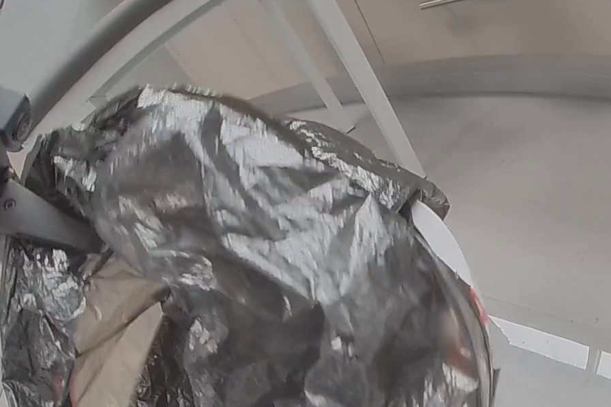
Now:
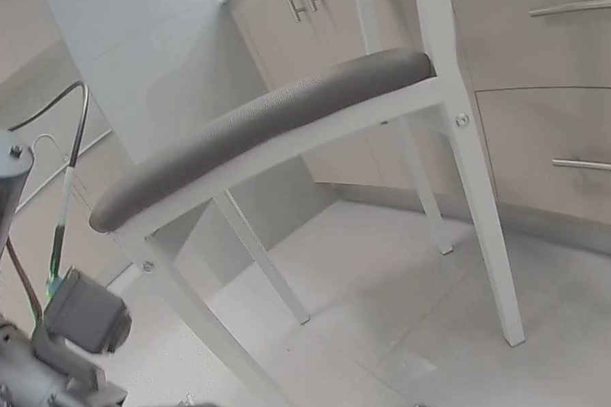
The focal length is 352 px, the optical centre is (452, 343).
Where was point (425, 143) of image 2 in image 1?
[305, 31]
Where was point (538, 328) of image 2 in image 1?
[439, 165]
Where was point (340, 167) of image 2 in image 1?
[236, 85]
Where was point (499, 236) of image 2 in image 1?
[367, 68]
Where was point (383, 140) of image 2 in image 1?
[268, 42]
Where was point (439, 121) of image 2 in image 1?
out of view
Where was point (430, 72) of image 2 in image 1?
out of view
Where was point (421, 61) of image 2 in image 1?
out of view
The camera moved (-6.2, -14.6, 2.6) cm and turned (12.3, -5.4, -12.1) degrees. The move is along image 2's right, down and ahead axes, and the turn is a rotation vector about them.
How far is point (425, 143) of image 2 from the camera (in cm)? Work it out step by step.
In image 1: (305, 31)
Lens distortion: too large to triangulate
Depth by eye ~ 68.9 cm
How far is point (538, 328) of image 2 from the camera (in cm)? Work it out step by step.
In image 1: (439, 165)
Lens distortion: too large to triangulate
Depth by eye ~ 59.0 cm
